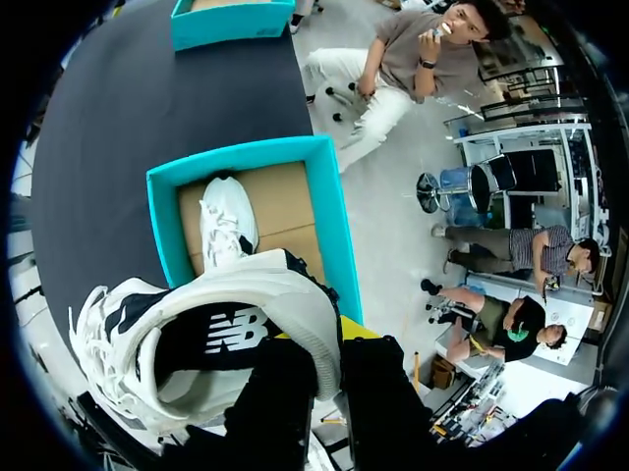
Tell me the distance from the camera to the spot at (346, 290).
(A) 388.7 cm
(B) 181.8 cm
(C) 39.8 cm
(D) 85.0 cm
C
Tell me the distance from the camera to the spot at (434, 335).
(A) 208.0 cm
(B) 404.5 cm
(C) 106.9 cm
(D) 786.6 cm
A
Tell me the distance from the camera to the spot at (358, 243).
(A) 295.0 cm
(B) 1237.9 cm
(C) 604.3 cm
(D) 144.0 cm
D
Tell me the distance from the camera to the spot at (300, 237).
(A) 44.5 cm
(B) 91.2 cm
(C) 187.0 cm
(D) 21.7 cm
A
Tell me the distance from the camera to the spot at (209, 132).
(A) 15.7 cm
(B) 33.5 cm
(C) 7.3 cm
B
Tell me the distance from the camera to the spot at (236, 80).
(A) 23.0 cm
(B) 33.4 cm
(C) 15.8 cm
(D) 48.7 cm
B
please estimate depth for the spot at (491, 185)
(A) 129.0 cm
(B) 84.0 cm
A
